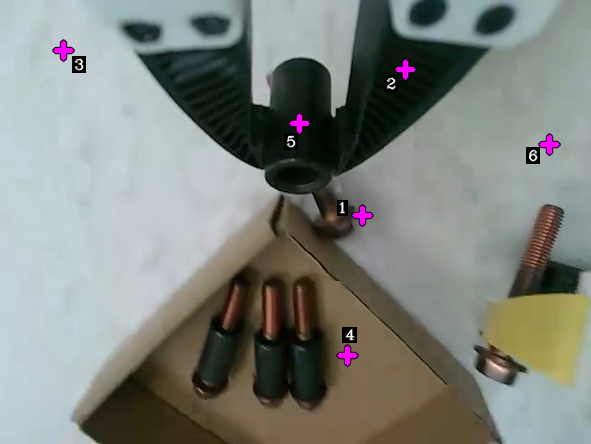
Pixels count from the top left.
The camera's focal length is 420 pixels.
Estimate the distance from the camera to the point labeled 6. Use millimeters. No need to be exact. That's 180 mm.
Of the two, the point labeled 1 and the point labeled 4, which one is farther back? I think the point labeled 4.
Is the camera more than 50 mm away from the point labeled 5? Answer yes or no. Yes
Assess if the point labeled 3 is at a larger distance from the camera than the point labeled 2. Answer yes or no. Yes
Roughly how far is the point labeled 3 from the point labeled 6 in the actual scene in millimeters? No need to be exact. About 214 mm apart.
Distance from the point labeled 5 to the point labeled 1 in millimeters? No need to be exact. roughly 92 mm
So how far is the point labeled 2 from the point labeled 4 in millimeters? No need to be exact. Straight line: 178 mm.
